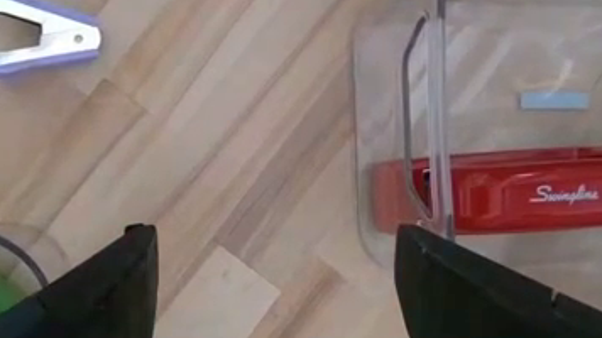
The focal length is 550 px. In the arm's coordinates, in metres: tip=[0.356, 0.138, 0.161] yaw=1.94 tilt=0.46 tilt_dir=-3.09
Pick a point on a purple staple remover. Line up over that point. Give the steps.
Purple staple remover: pixel (70, 36)
Where the gripper would land: (201, 227)
Gap right in the picture ≈ -0.063 m
Gap up in the picture ≈ 0.090 m
Picture right, in the arm's axes = (cos(yaw), sin(yaw)) = (cos(1.94), sin(1.94)) = (-0.361, 0.933)
Picture up, in the arm's axes = (-sin(yaw), cos(yaw)) = (-0.933, -0.361)
Move = gap right × picture right + gap up × picture up = -0.063 × (-0.361, 0.933) + 0.090 × (-0.933, -0.361) = (-0.061, -0.091) m
New position = tip + move = (0.356, 0.138) + (-0.061, -0.091) = (0.295, 0.047) m
Distance to move = √((-0.061)² + (-0.091)²) = 0.110 m
Already lined up (within 0.02 m)? 0.110 ≥ 0.02, so no
